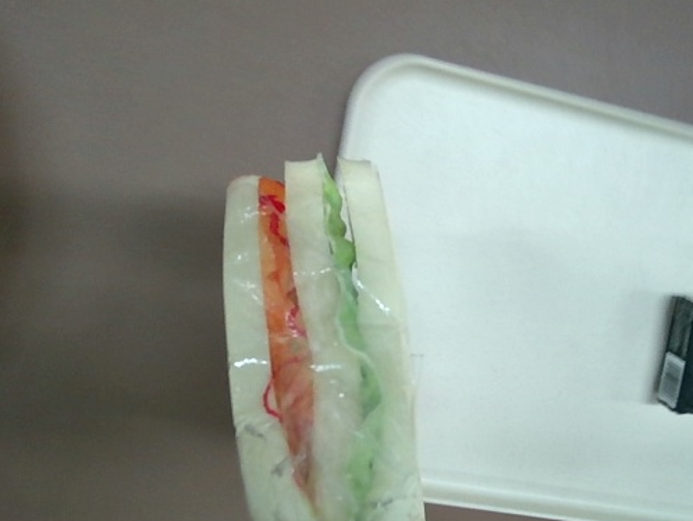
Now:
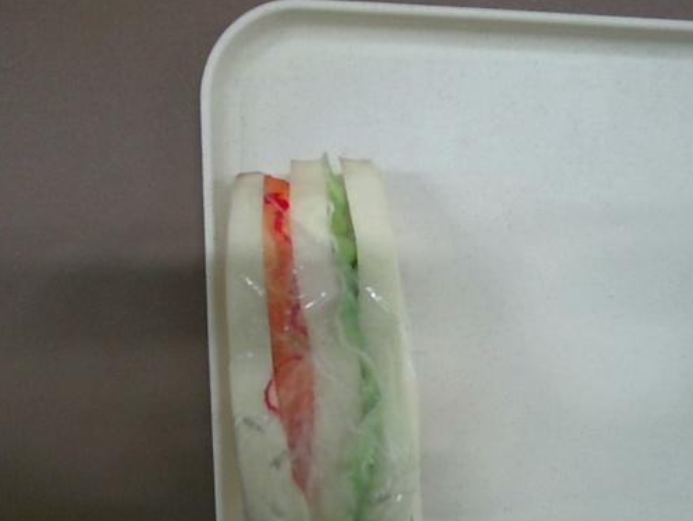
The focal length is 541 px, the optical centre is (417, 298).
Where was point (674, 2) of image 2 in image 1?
[645, 102]
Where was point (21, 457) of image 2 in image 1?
[182, 310]
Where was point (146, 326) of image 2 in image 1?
hidden
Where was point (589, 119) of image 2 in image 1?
[580, 163]
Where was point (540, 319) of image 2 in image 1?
[526, 281]
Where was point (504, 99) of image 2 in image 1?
[532, 141]
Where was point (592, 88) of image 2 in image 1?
[586, 145]
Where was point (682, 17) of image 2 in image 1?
[648, 112]
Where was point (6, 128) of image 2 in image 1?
[220, 98]
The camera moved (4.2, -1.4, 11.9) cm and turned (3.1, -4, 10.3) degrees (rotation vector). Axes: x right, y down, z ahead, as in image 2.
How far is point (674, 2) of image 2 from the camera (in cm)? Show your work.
In image 1: (645, 102)
Lens distortion: small
Corrected for the turn = (645, 102) rotated by (-3.1, 4, -10.3) degrees = (648, 88)
Shift in y = 88 - 2 = 86 px
Pixels from centre = 88 - 298 = -210 px
Depth = (focal length * move down - pixels from centre * move ahead) / shift = (541 * (-1.4) - (-210) * 11.9) / 86 = (-757.4 - (-2499)) / 86 = 1741.6 / 86 = 20.3 cm
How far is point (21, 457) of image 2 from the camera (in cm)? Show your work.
In image 1: (182, 310)
Lens distortion: small
Corrected for the turn = (182, 310) rotated by (-3.1, 4, -10.3) degrees = (233, 376)
Shift in x = 233 - 21 = 212 px
Pixels from centre = 233 - 417 = -184 px
Depth = (focal length * move right - pixels from centre * move ahead) / shift = (541 * 4.2 - (-184) * 11.9) / 212 = (2272.2 - (-2189.6)) / 212 = 4461.8 / 212 = 21.0 cm
